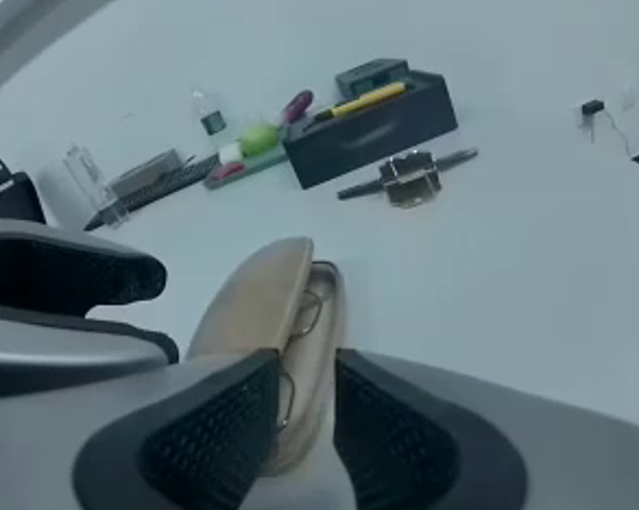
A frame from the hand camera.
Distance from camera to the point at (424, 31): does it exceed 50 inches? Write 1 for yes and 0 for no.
0
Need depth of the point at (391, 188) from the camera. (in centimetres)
34.0 centimetres
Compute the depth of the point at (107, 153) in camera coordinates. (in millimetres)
937 millimetres
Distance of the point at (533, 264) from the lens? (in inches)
8.3 inches
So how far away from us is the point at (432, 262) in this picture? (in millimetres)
256 millimetres
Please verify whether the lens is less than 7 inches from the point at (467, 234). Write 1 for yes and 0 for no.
0
